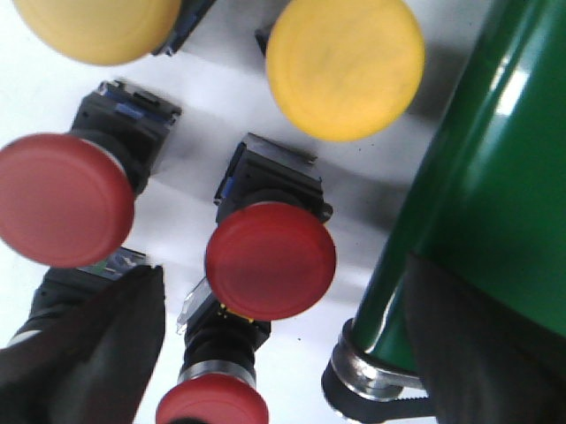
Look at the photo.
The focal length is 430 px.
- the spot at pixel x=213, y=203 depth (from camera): 197 millimeters.
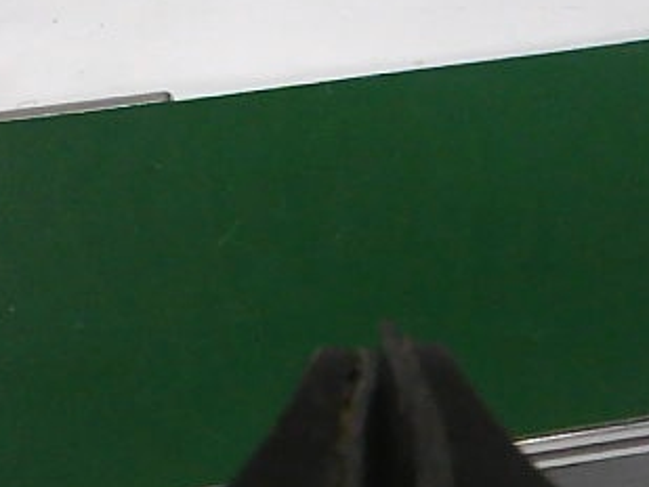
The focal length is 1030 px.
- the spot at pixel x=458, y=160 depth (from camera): 356 millimeters.
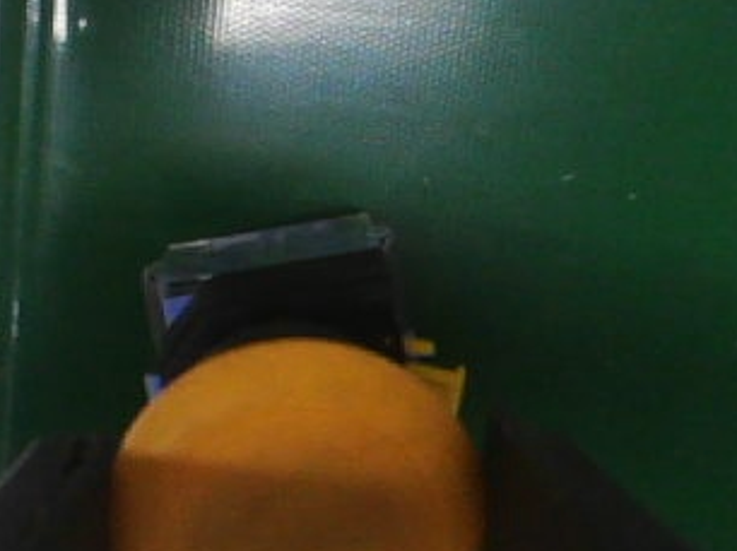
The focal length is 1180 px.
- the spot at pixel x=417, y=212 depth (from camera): 188 millimeters.
